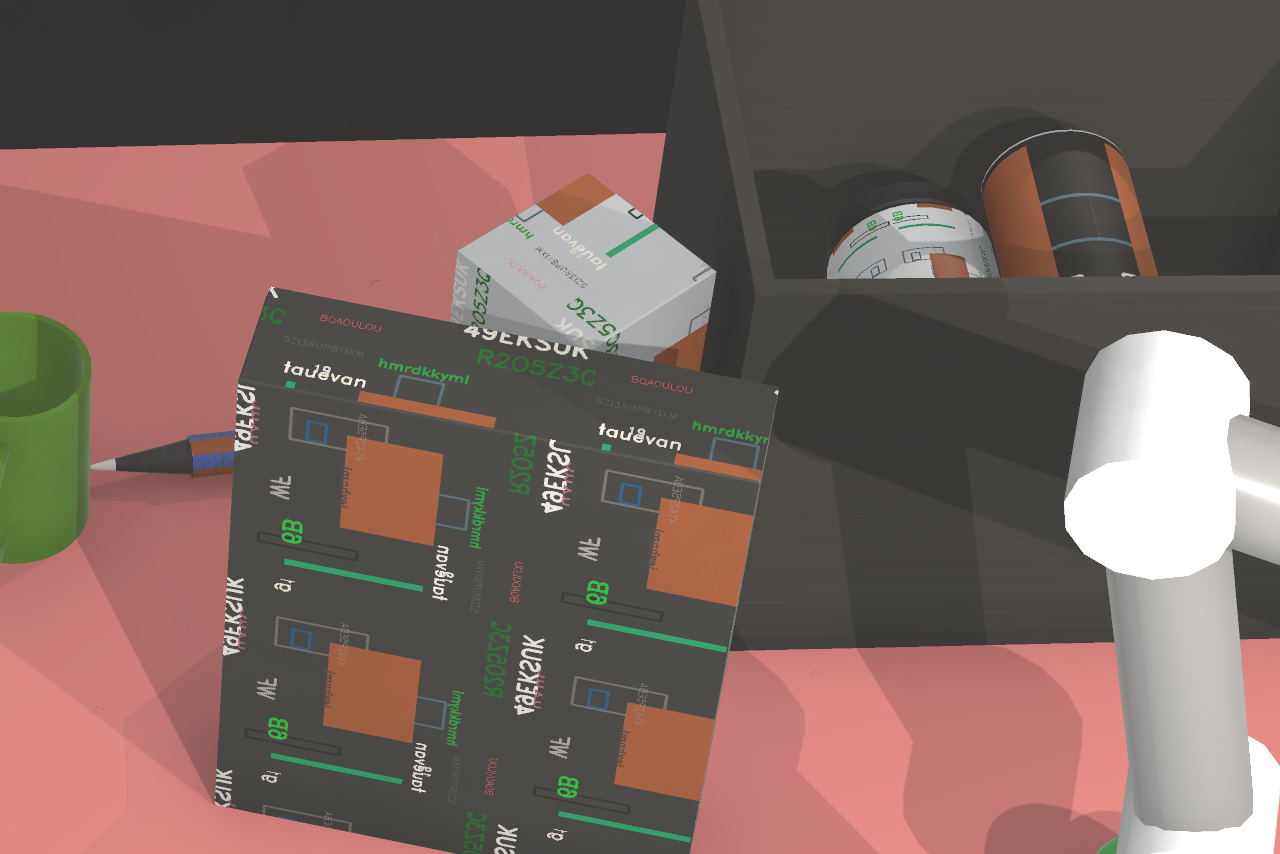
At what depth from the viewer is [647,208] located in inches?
79.57

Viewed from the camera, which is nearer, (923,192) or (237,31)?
(923,192)

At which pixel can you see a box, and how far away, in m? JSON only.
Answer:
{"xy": [479, 582], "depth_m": 1.619}

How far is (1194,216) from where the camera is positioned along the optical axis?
1946 mm

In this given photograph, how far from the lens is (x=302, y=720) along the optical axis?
66.79 inches

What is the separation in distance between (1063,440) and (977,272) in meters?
0.100

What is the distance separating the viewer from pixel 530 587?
5.302 feet

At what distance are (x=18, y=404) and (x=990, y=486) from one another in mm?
427

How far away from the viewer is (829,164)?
6.210 feet

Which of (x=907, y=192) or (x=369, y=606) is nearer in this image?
(x=369, y=606)

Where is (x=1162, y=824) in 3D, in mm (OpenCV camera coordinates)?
(187, 142, 1504)

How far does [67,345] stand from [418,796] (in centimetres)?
25.6

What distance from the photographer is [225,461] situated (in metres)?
1.861

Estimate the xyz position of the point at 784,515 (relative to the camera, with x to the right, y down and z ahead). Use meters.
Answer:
(0.061, 0.037, 1.773)

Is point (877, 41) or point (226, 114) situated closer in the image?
point (877, 41)

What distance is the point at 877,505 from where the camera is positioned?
1.775 m

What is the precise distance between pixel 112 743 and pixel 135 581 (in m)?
0.091

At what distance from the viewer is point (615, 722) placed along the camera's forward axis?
166.4cm
